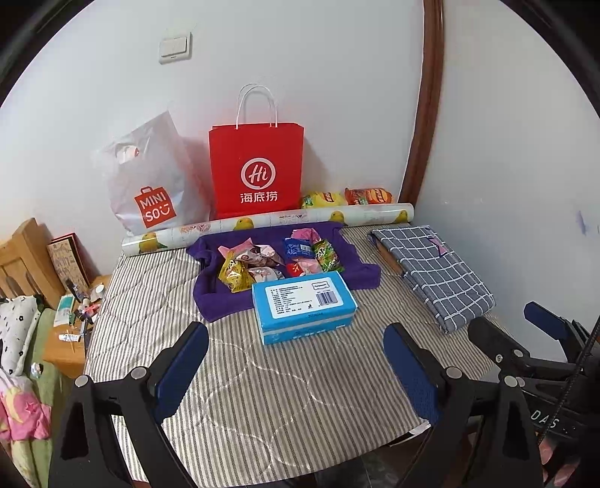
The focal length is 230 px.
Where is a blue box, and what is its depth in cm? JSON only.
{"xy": [311, 304], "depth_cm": 35.3}
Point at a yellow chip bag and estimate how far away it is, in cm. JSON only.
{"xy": [234, 273], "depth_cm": 40.9}
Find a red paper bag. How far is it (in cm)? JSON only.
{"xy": [255, 160], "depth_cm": 50.8}
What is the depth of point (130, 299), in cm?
39.4
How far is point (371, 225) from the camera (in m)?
0.68
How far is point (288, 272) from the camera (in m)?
0.48
